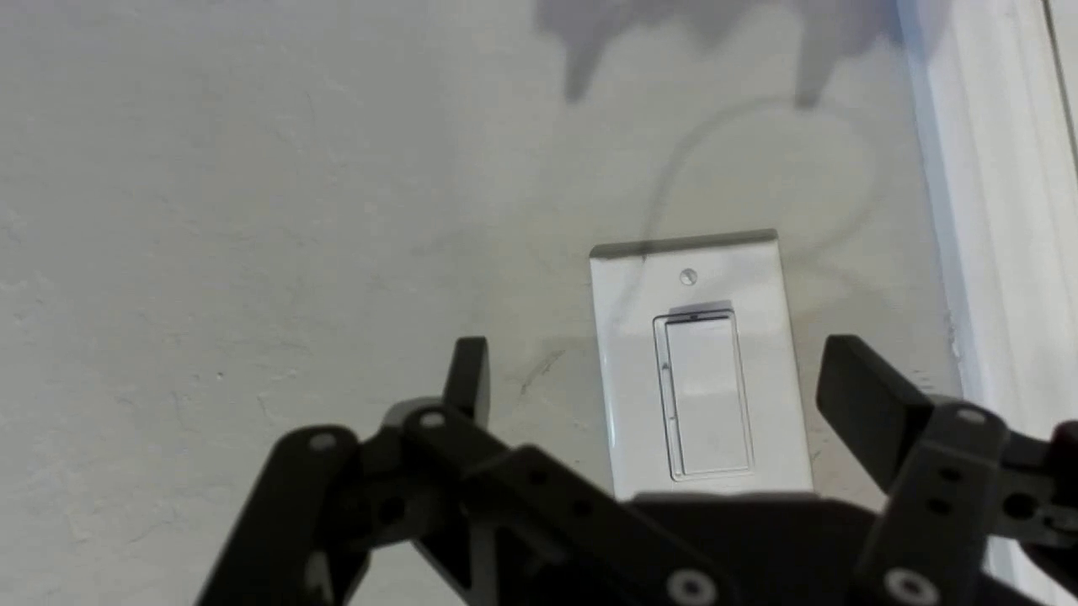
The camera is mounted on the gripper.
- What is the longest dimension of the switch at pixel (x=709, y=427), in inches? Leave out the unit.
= 2.4
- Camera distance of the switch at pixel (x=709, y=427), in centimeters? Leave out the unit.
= 24.6
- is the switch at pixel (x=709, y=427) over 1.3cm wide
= yes
